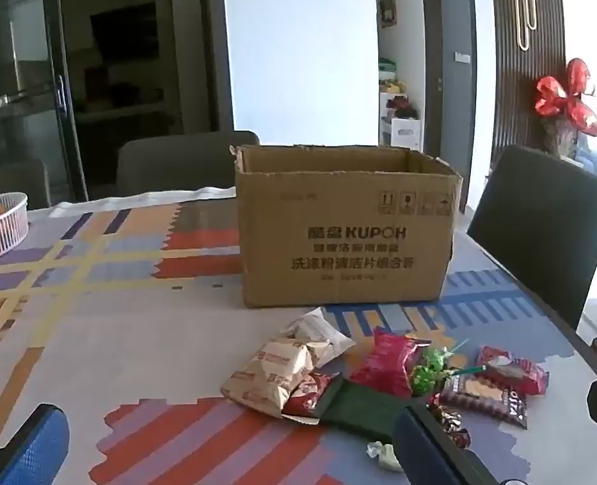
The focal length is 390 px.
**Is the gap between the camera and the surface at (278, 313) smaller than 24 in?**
yep

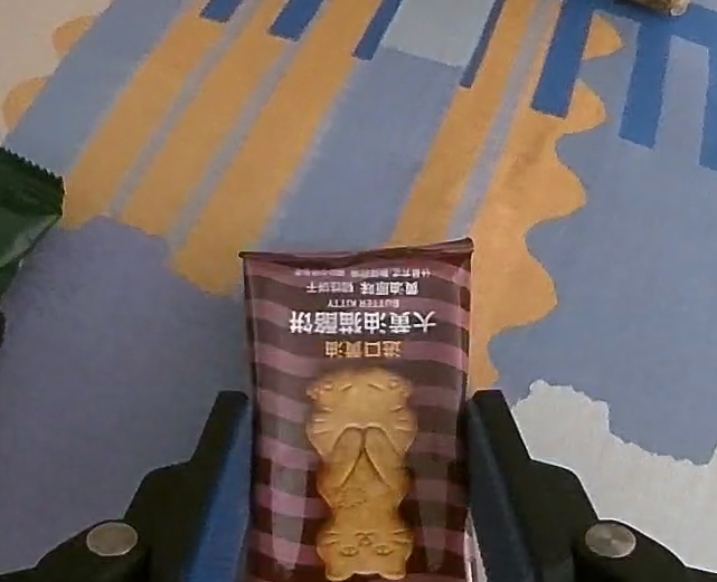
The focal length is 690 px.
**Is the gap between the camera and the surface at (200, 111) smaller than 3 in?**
nope

